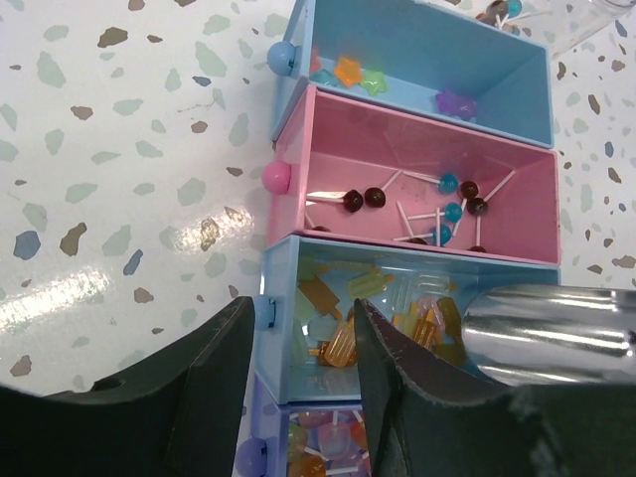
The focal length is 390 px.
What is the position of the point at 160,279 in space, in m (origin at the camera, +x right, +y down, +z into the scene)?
(-0.096, 0.022, 0.227)

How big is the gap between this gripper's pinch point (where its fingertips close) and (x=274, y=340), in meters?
0.04

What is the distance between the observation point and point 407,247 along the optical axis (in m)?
0.21

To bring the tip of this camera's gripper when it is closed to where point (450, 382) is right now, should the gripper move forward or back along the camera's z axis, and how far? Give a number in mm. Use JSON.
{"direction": "back", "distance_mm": 77}

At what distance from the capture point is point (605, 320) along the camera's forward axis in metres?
0.18

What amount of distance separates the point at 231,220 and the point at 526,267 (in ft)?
0.59

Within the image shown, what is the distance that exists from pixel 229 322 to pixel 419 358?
0.179ft

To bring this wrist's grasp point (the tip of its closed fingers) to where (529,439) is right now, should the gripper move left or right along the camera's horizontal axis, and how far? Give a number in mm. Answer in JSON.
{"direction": "right", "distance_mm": 25}

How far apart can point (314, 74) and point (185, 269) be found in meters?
0.16

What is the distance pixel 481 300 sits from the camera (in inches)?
9.35

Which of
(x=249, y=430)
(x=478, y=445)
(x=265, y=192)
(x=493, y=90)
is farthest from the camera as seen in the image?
(x=493, y=90)

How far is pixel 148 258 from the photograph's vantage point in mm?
226

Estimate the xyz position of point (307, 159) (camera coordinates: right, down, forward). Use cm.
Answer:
(-0.8, -3.9, 18.6)

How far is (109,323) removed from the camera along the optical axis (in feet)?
0.71

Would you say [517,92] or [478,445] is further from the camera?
[517,92]

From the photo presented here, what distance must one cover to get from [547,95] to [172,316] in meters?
0.27

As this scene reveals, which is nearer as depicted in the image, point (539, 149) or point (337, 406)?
point (337, 406)

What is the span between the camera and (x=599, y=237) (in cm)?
34.7

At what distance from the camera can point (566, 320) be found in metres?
0.20

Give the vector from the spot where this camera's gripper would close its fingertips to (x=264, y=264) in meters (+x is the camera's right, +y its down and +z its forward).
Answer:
(-0.029, -0.010, 0.094)

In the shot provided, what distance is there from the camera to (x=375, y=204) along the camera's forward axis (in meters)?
0.27

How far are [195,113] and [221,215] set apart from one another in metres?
0.07

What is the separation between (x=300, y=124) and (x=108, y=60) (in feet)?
0.44

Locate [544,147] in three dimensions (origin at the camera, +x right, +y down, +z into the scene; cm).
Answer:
(13.6, -5.8, 23.8)

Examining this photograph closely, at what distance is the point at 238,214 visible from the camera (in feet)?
0.81

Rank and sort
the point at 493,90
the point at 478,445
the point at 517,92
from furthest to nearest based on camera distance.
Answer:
the point at 493,90, the point at 517,92, the point at 478,445

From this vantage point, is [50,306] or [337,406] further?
[50,306]
